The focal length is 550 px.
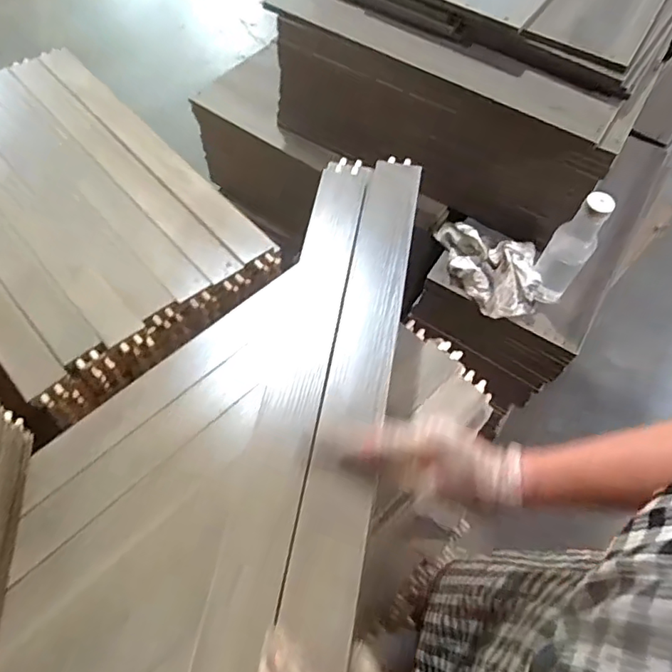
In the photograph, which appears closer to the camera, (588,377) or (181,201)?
(181,201)

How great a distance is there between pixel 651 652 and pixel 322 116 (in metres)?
0.95

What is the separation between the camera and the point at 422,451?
0.46 meters

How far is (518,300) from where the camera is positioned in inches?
34.34

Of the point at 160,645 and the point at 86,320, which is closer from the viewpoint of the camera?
the point at 160,645

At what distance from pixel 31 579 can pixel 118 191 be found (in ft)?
1.84

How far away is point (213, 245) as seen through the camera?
2.701 ft

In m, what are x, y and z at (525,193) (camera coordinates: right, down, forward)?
(0.319, -0.240, 0.933)

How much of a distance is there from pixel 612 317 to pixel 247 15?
5.813ft

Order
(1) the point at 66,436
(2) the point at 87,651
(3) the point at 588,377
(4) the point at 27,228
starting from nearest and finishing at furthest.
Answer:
(2) the point at 87,651 → (1) the point at 66,436 → (4) the point at 27,228 → (3) the point at 588,377

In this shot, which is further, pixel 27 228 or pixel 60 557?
pixel 27 228

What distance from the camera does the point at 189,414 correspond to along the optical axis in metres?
0.68

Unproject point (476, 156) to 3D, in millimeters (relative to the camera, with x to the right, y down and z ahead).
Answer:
(235, -299, 926)

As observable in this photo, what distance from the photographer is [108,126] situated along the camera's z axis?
3.028 ft

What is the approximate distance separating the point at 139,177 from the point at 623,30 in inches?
30.49

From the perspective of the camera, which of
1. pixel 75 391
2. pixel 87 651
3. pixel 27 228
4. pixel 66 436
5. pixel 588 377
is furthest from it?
pixel 588 377

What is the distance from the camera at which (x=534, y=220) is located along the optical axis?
0.97 m

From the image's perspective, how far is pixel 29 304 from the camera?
0.76 metres

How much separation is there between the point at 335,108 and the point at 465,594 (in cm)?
79.8

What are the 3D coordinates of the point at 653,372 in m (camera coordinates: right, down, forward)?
(0.881, 0.102, 1.537)

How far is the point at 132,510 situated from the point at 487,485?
401 mm

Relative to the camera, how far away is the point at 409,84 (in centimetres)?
87.1

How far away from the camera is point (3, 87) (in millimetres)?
962
